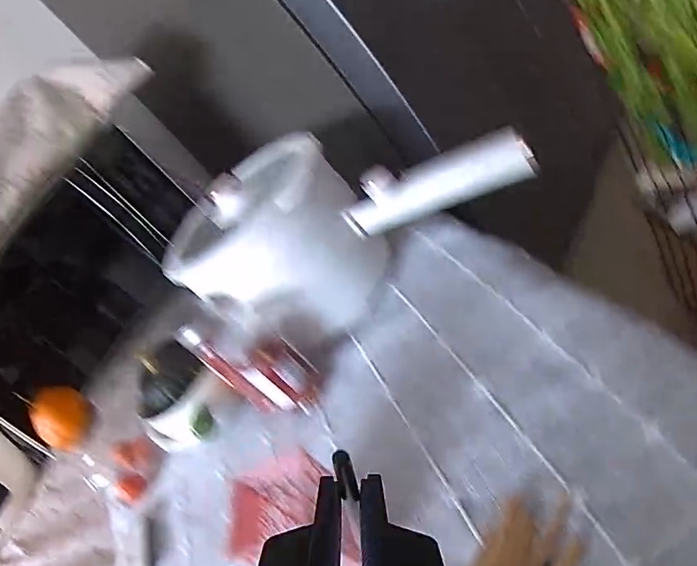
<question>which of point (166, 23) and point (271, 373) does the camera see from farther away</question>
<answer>Point (166, 23) is further away.</answer>
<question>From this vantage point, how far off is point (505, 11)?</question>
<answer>It's 75.3 centimeters away.</answer>
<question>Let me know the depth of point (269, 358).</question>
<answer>49.0 centimeters.</answer>
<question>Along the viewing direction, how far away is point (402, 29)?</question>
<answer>Somewhere near 60.6 centimeters.</answer>
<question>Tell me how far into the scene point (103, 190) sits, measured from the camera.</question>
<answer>67.3 centimeters.</answer>
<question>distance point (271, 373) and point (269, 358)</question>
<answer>Around 1.5 centimeters.</answer>
